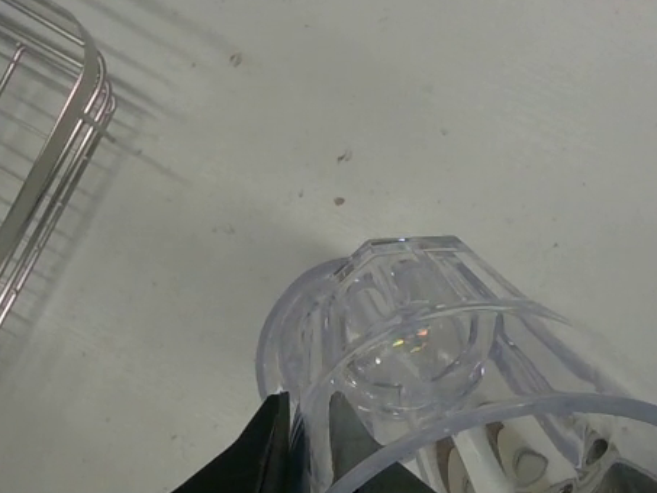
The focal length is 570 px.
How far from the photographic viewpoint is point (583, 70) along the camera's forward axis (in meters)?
0.36

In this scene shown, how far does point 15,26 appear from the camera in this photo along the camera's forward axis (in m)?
0.34

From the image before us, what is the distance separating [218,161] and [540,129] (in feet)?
0.65

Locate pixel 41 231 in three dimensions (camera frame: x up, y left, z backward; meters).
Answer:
(0.009, 0.177, -0.344)

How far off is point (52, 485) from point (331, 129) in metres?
0.29

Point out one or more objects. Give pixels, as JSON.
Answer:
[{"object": "clear tumbler", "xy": [469, 358]}]

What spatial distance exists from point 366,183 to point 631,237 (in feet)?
0.56

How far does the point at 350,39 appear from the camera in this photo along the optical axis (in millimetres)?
348

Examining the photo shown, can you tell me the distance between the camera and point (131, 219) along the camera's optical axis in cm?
34.7

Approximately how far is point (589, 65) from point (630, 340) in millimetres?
173

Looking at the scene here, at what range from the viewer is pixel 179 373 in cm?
35.4

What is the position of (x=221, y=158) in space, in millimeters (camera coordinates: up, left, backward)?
(53, 65, -348)

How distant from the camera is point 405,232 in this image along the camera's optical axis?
35.6cm

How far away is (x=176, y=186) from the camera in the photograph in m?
0.35

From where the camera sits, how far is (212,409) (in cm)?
35.7
